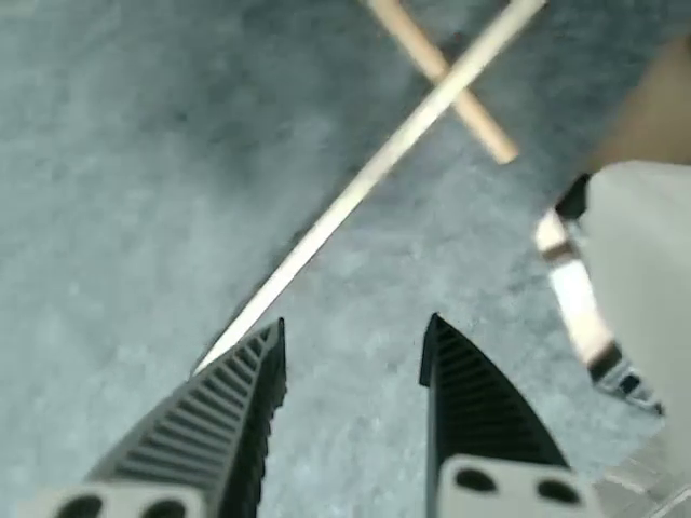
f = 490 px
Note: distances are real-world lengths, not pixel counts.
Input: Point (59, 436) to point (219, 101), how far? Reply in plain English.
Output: Best guess: 6.3 inches.
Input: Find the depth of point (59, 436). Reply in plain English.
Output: The depth is 8.2 inches.
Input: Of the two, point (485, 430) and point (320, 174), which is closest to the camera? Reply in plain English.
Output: Closer: point (485, 430)
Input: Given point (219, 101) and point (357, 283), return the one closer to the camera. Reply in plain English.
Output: Point (219, 101) is in front.
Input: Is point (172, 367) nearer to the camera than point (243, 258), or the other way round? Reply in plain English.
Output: Point (243, 258) sits closer.
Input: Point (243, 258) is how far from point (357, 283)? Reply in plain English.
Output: My estimate is 1.6 inches.
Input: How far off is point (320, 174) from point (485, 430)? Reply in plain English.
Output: That's roughly 3.6 inches.
